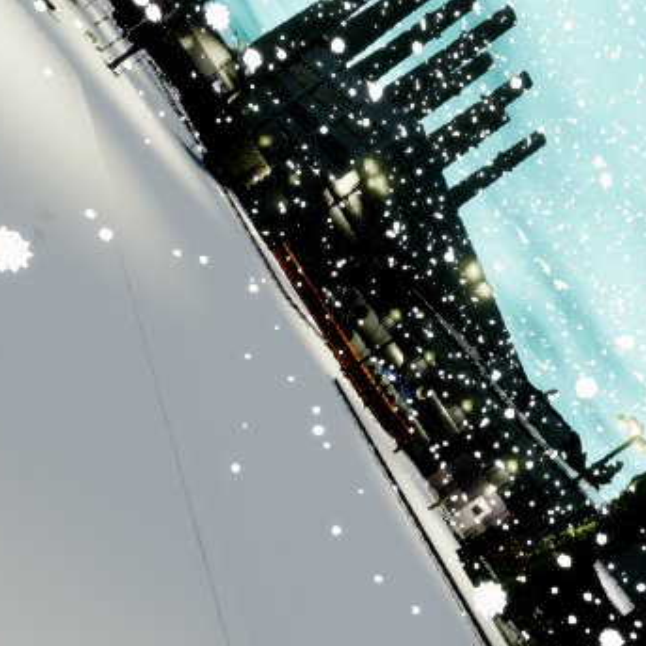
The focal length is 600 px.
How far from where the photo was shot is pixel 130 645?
168 inches

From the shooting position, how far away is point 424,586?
52.9ft

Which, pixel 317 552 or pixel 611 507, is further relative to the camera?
pixel 611 507

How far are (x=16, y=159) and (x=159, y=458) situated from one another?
209 inches

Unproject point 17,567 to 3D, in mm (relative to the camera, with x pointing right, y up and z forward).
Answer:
(-1890, -1568, 3976)

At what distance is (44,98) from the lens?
46.3 ft

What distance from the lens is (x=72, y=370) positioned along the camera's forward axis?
6.61 meters

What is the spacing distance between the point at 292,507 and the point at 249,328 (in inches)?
357

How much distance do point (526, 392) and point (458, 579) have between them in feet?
80.3

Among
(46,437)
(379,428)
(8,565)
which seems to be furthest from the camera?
(379,428)

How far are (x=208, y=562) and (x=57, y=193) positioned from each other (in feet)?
22.0

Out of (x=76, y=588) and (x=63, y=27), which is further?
(x=63, y=27)

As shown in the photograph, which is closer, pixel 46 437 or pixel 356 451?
pixel 46 437

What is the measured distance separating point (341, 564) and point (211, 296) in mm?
8741

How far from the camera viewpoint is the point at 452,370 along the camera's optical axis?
145 feet

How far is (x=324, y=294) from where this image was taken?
157ft

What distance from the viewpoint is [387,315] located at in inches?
2021

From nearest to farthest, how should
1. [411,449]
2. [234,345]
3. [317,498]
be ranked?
[317,498] < [234,345] < [411,449]

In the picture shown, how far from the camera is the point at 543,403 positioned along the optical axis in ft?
137

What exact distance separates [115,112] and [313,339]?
49.3 feet

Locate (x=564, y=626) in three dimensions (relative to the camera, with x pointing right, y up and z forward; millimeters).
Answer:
(13094, -16528, 29216)

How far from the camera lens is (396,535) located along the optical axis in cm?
1754

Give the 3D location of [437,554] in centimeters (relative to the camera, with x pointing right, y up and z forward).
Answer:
(423, -858, 2093)
